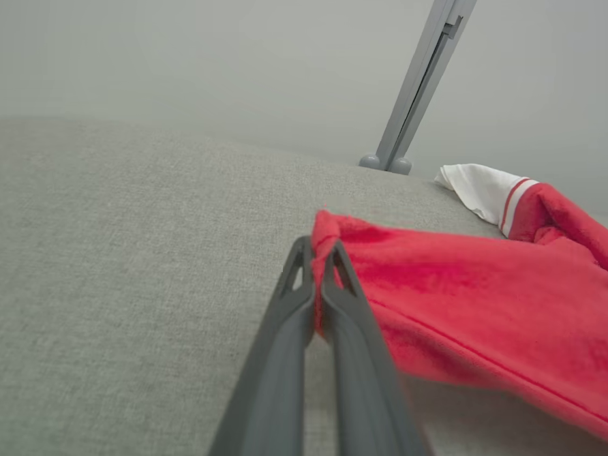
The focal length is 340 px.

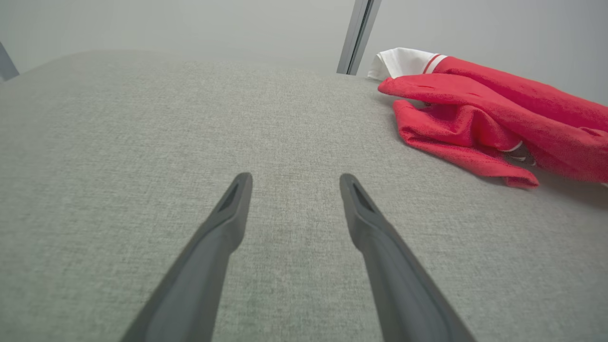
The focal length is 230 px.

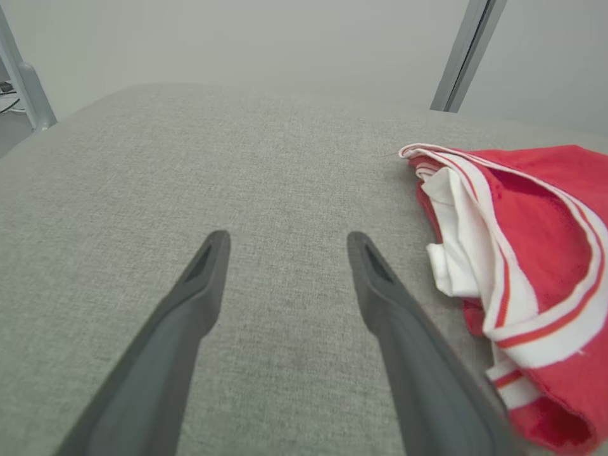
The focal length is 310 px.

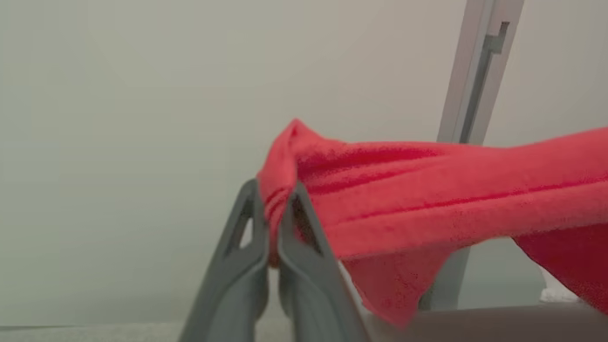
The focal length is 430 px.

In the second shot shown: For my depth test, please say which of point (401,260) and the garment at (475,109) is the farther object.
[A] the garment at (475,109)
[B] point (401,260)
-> A
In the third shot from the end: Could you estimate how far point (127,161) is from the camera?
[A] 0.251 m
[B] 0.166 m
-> B
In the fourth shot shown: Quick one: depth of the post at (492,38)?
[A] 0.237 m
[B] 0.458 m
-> B
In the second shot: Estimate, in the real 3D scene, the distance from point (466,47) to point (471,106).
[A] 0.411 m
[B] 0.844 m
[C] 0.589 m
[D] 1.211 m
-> C
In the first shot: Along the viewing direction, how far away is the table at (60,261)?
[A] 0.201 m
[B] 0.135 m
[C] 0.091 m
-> A
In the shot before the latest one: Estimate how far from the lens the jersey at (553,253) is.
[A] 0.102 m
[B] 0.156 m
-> B
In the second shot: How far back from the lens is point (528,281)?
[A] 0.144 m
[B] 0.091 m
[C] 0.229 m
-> A
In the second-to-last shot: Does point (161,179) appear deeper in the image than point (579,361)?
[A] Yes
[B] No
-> A
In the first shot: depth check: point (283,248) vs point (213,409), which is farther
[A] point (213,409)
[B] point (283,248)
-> B
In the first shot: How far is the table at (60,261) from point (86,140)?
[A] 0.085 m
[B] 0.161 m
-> B
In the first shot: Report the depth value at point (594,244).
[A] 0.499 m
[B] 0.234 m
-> B
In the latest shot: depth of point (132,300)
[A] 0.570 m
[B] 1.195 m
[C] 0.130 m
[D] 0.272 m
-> A
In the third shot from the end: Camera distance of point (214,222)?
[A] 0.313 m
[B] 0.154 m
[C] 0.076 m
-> C
